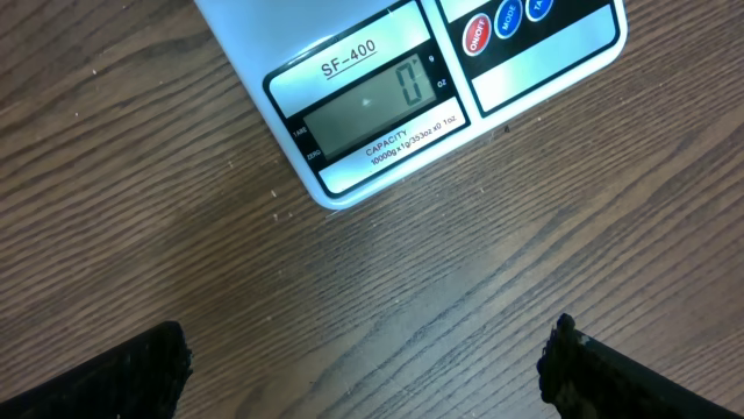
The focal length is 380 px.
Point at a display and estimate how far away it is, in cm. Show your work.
Pixel: (396, 92)
Edges: (315, 138), (427, 75)
Span in pixels = √((427 - 315)² + (138 - 75)²) = 129 px
Real span ≈ 5.1 cm
Distance = focal length × real span / span in pixels = 380 × 5.1 / 129 = 15.0 cm
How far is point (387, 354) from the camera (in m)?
0.20
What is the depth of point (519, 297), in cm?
19.7
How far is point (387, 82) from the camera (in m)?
0.15
